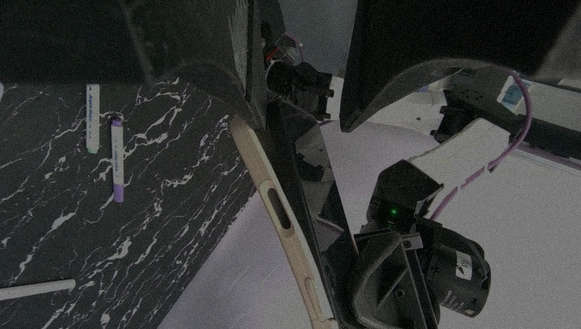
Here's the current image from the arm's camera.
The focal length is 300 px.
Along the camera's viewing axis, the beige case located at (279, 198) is 0.133 m out.
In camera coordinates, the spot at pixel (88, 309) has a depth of 0.461 m.
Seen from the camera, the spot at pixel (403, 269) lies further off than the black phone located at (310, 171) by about 0.048 m.
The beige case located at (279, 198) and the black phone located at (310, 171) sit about 0.024 m from each other.
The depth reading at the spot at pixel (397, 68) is 0.071 m.
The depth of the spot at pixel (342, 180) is 0.763 m.
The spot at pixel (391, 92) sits 0.090 m from the camera.
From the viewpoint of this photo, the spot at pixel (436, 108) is 0.483 m away.
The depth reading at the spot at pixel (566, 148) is 0.684 m.
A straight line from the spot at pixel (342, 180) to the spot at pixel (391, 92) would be 0.684 m long.
